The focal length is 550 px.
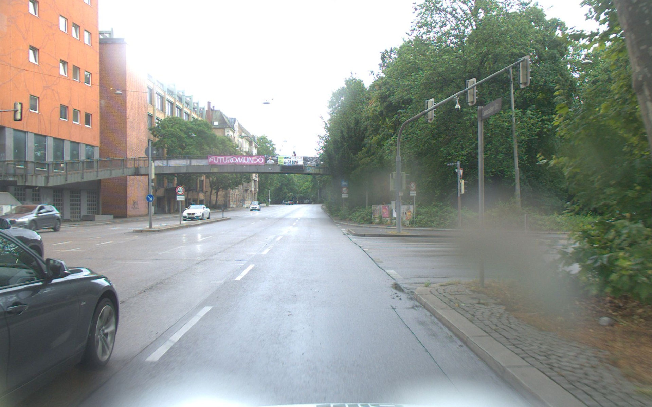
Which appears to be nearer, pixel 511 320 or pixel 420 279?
pixel 511 320

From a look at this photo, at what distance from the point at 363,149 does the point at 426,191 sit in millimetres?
6639

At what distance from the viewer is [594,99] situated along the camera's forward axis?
9.00 metres

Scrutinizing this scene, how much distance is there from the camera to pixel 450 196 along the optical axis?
138ft

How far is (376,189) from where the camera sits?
46.5 m

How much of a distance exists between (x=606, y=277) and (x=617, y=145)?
9.28 feet

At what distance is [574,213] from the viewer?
368 inches

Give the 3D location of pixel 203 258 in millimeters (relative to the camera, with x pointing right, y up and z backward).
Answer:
(-3654, -1590, -15678)

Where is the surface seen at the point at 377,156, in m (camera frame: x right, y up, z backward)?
(4.28, 3.87, -51.26)

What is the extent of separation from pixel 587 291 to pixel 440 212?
101ft

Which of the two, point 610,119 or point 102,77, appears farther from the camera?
point 102,77

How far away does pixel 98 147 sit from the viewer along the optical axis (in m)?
56.8

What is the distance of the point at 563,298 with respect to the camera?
26.0 feet

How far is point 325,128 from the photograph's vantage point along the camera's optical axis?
57552 mm

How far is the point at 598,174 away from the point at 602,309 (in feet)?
7.96

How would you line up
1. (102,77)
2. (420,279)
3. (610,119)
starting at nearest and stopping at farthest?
(610,119), (420,279), (102,77)

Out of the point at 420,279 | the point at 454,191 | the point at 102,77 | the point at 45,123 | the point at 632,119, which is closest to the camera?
the point at 632,119

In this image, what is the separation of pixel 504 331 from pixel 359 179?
40927 millimetres

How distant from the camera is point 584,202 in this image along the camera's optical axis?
9098 mm

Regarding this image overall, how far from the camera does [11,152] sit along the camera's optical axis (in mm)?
43523

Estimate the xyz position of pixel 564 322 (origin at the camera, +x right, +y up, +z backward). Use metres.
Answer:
(2.85, -1.42, -6.72)

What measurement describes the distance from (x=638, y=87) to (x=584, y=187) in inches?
66.5

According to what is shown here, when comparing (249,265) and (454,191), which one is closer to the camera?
(249,265)
